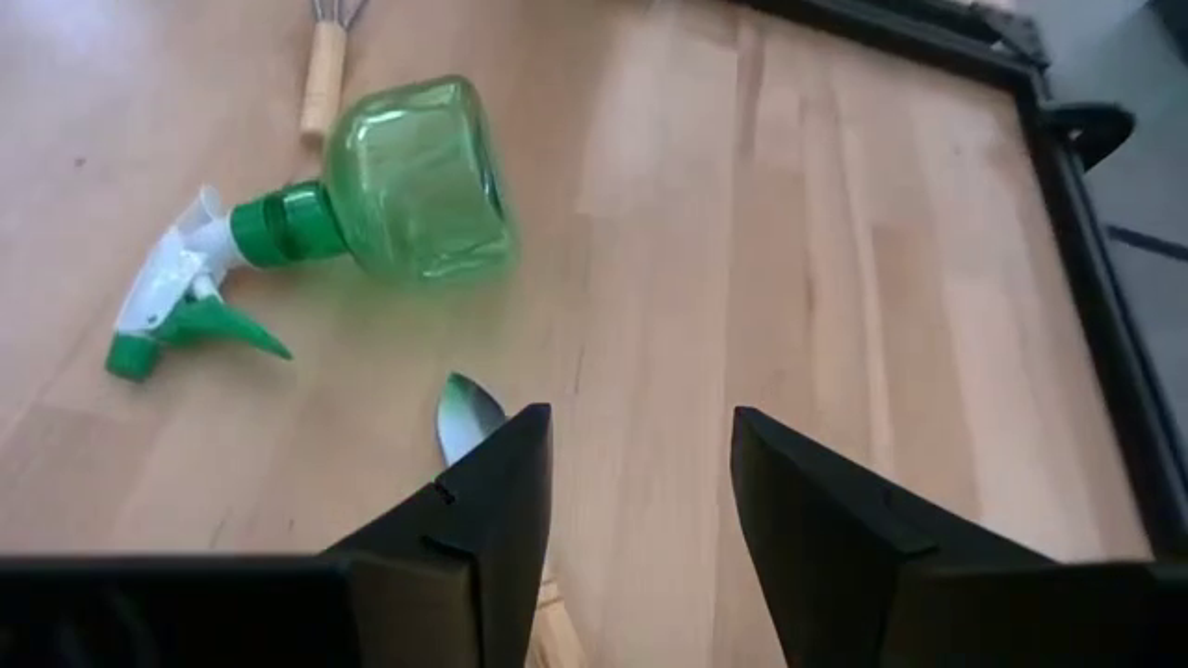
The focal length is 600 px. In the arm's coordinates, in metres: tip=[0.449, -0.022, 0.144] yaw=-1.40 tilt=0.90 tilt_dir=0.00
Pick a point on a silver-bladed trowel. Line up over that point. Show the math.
Silver-bladed trowel: pixel (472, 416)
Spot straight below the gripper: (534, 568)
Gap right in the picture ≈ -0.031 m
Gap up in the picture ≈ 0.062 m
Picture right, in the arm's axes = (cos(yaw), sin(yaw)) = (cos(-1.40), sin(-1.40)) = (0.170, -0.985)
Picture up, in the arm's axes = (-sin(yaw), cos(yaw)) = (0.985, 0.170)
Move = gap right × picture right + gap up × picture up = -0.031 × (0.170, -0.985) + 0.062 × (0.985, 0.170) = (0.056, 0.041) m
Target = tip + move = (0.449, -0.022) + (0.056, 0.041) = (0.505, 0.019) m
Distance to move = √(0.056² + 0.041²) = 0.069 m
Lined up to begin with (within 0.02 m)? 0.069 ≥ 0.02, so no
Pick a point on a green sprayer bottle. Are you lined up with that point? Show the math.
Green sprayer bottle: pixel (401, 206)
Spot straight below the gripper: (534, 568)
Gap right in the picture ≈ -0.068 m
Gap up in the picture ≈ 0.126 m
Picture right, in the arm's axes = (cos(yaw), sin(yaw)) = (cos(-1.40), sin(-1.40)) = (0.170, -0.985)
Picture up, in the arm's axes = (-sin(yaw), cos(yaw)) = (0.985, 0.170)
Move = gap right × picture right + gap up × picture up = -0.068 × (0.170, -0.985) + 0.126 × (0.985, 0.170) = (0.113, 0.088) m
Target = tip + move = (0.449, -0.022) + (0.113, 0.088) = (0.562, 0.066) m
Distance to move = √(0.113² + 0.088²) = 0.143 m
Lined up (within 0.02 m)? 0.143 ≥ 0.02, so no
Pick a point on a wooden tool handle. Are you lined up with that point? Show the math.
Wooden tool handle: pixel (323, 80)
Spot straight below the gripper: (534, 568)
Gap right in the picture ≈ -0.130 m
Gap up in the picture ≈ 0.243 m
Picture right, in the arm's axes = (cos(yaw), sin(yaw)) = (cos(-1.40), sin(-1.40)) = (0.170, -0.985)
Picture up, in the arm's axes = (-sin(yaw), cos(yaw)) = (0.985, 0.170)
Move = gap right × picture right + gap up × picture up = -0.130 × (0.170, -0.985) + 0.243 × (0.985, 0.170) = (0.217, 0.169) m
Target = tip + move = (0.449, -0.022) + (0.217, 0.169) = (0.666, 0.147) m
Distance to move = √(0.217² + 0.169²) = 0.275 m
Lined up (within 0.02 m)? 0.275 ≥ 0.02, so no
